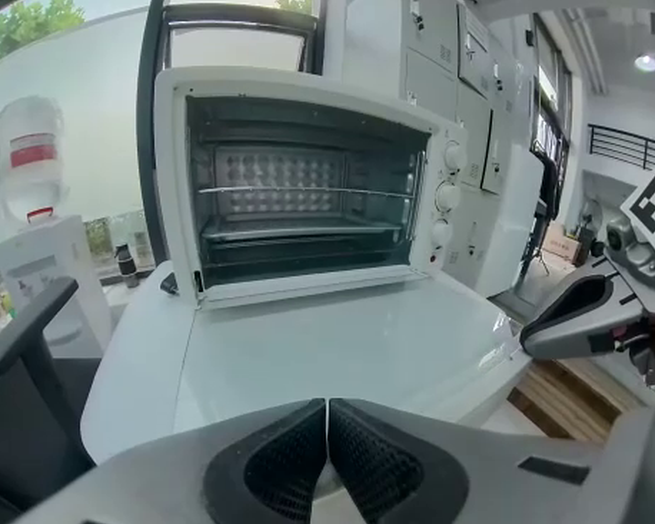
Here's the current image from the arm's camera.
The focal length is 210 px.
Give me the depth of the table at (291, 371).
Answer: 18.7 cm
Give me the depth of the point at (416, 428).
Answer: 5.7 cm
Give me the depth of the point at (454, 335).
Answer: 25.2 cm
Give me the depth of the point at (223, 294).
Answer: 24.1 cm
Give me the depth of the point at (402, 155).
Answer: 34.5 cm
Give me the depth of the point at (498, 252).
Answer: 122.5 cm
